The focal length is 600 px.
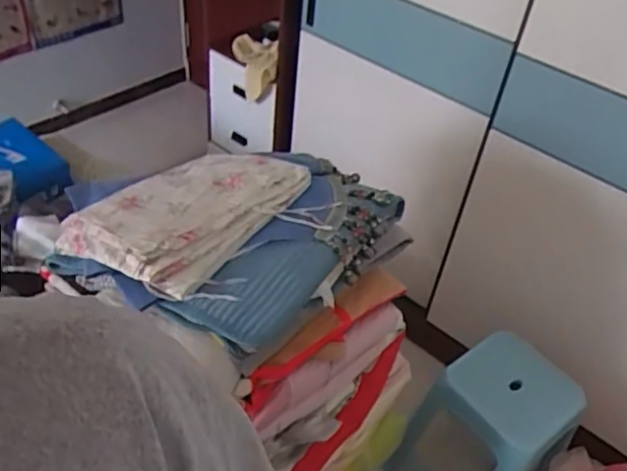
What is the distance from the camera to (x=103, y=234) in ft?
2.990

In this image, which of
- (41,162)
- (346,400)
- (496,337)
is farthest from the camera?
(41,162)

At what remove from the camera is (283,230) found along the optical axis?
3.156 feet

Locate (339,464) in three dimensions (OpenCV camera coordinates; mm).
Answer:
(53, 475, 1243)

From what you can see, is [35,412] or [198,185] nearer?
[35,412]

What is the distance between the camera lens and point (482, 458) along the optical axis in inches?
62.25

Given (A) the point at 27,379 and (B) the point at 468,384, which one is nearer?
(A) the point at 27,379

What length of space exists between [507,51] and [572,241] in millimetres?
550

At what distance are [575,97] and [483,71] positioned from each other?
284 millimetres

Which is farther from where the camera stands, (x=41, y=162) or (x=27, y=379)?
(x=41, y=162)

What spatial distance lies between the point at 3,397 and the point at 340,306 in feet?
2.628

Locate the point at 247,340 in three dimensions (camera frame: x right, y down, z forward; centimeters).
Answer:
(-9.4, 14.9, 85.1)

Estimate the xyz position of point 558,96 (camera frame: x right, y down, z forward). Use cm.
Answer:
(56.0, -31.8, 136.7)

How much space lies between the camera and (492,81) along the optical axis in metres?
1.531

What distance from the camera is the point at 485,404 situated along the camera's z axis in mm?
1515

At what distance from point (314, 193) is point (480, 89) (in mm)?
758

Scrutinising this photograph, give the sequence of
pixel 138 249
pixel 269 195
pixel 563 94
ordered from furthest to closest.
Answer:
pixel 563 94
pixel 269 195
pixel 138 249

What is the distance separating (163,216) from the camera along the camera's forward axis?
93.2 centimetres

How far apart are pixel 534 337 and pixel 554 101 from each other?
30.20 inches

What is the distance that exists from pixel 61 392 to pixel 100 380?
16 millimetres

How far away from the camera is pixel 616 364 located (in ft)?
5.385

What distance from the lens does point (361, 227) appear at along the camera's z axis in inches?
40.96

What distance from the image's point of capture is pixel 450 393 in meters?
1.530
